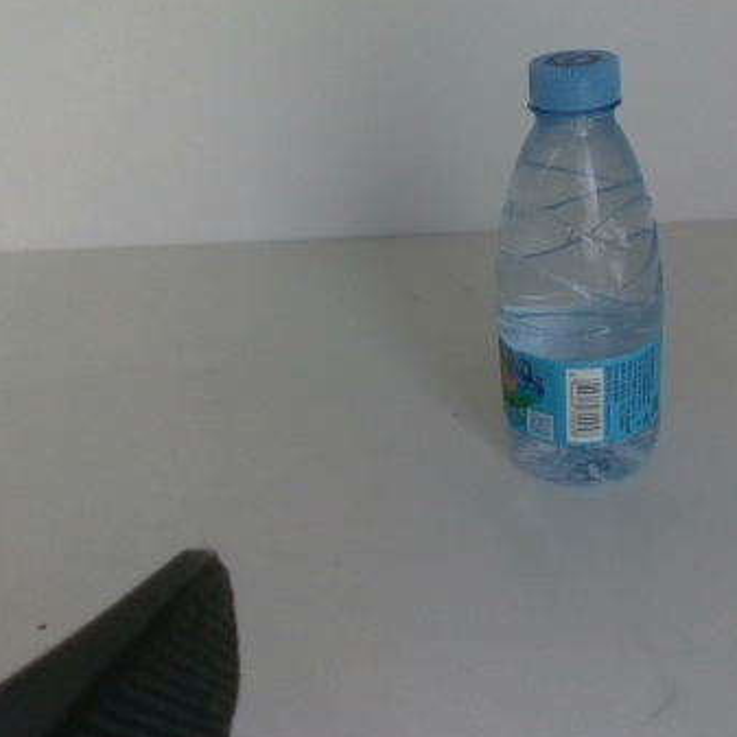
TCP delta to the blue cap = Right 2.2cm / up 4.3cm / forward 23.4cm.
required lateral move for the bottle seen at (578, 235) = Right.
the bottle seen at (578, 235) camera range = 35.1cm.
